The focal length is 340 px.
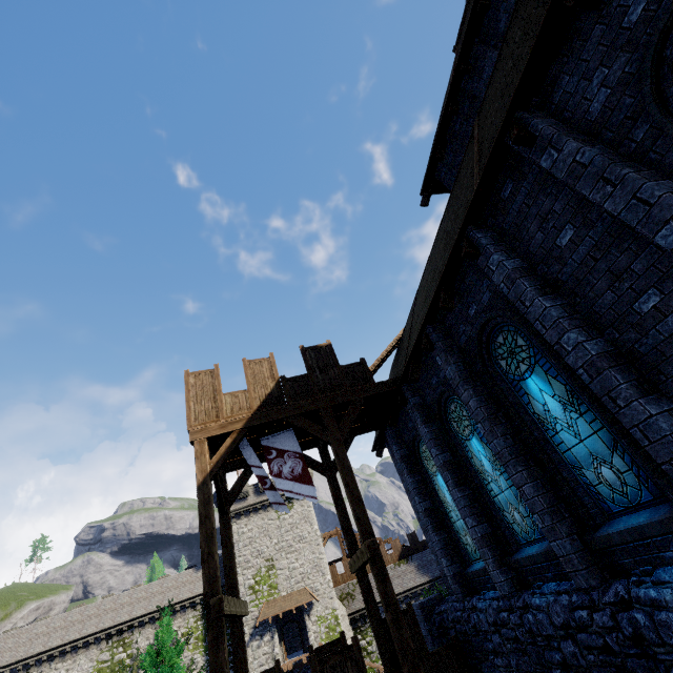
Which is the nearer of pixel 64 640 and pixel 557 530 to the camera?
pixel 557 530

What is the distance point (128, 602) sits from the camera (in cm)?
3522

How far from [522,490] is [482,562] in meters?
4.39

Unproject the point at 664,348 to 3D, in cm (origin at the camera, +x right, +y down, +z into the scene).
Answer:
(419, 15, 430)

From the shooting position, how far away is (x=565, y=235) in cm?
527

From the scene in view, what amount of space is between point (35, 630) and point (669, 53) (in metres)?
55.2

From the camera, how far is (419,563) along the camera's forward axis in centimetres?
3697

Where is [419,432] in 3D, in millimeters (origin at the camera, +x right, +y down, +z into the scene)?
(2850, 3322, 11617)

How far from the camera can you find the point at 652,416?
4199 mm

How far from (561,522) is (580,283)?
431cm

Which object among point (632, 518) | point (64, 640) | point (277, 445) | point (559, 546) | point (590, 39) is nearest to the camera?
point (590, 39)

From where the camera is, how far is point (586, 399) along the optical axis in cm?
546

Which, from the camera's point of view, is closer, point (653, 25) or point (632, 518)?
point (653, 25)

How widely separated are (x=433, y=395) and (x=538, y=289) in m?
5.32

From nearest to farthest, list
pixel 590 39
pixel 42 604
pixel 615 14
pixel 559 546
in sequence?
1. pixel 615 14
2. pixel 590 39
3. pixel 559 546
4. pixel 42 604

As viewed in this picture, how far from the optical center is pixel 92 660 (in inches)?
1284

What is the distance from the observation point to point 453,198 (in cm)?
923

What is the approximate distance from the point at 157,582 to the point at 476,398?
44.4m

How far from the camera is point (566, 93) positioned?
4.84 metres

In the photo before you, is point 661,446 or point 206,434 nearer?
point 661,446

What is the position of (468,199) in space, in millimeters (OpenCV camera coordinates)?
(2670, -2777, 6809)

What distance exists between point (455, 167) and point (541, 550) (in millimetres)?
11357

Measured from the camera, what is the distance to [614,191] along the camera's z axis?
411cm
